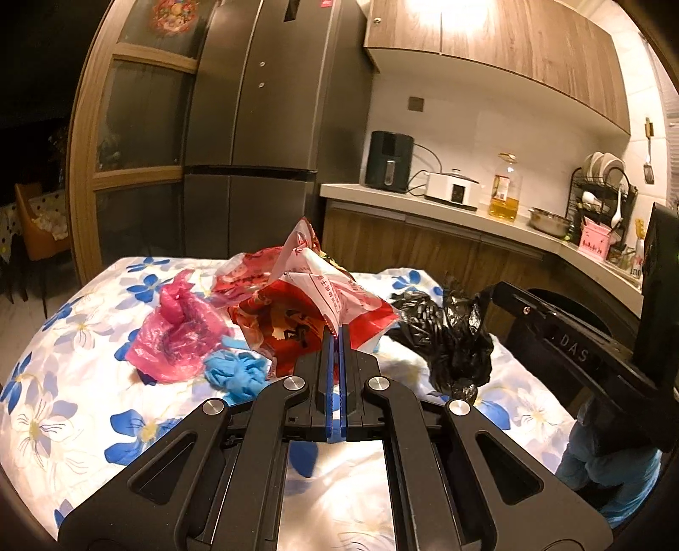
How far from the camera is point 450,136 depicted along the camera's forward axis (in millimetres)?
1210

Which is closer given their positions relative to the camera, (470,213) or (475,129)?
(470,213)

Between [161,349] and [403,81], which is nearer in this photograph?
[161,349]

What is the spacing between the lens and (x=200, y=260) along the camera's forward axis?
1.677 feet

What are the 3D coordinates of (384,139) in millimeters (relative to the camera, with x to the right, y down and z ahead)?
(233, -634, 1126)

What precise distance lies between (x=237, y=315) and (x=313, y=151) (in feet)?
2.702

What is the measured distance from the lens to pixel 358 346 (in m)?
0.140

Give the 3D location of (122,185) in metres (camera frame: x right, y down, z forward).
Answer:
(-0.920, -0.366, 0.781)

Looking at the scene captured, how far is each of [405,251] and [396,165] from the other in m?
0.462

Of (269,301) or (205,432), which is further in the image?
(269,301)

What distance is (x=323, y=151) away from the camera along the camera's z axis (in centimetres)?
90.6

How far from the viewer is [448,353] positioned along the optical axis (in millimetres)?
178

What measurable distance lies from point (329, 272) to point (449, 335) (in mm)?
109

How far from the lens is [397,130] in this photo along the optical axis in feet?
4.259

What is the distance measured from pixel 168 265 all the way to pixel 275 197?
542 millimetres

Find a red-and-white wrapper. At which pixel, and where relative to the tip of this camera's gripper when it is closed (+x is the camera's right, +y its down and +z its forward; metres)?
(314, 305), offset (-0.011, -0.017, -0.002)

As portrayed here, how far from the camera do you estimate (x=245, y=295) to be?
0.321 metres

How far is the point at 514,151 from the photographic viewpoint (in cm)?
110.2
